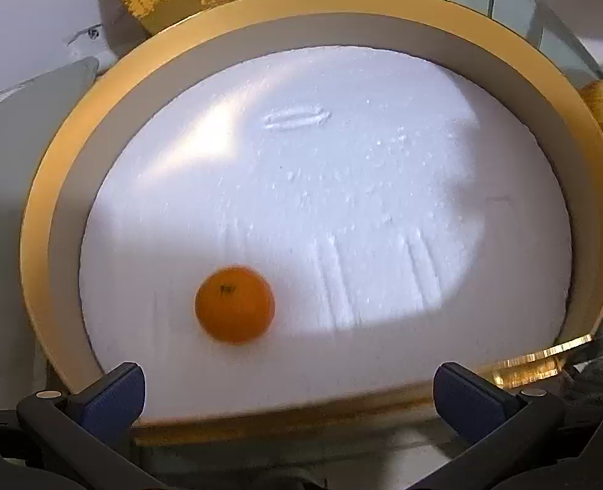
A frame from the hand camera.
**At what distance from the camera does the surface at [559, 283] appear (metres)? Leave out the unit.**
0.255

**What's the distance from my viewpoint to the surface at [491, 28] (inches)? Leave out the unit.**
11.6

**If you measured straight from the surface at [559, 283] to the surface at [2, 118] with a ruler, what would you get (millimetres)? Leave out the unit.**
533

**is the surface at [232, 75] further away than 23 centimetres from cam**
yes

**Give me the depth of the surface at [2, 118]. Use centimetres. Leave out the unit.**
41.1

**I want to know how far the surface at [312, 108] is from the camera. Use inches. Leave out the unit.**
13.9

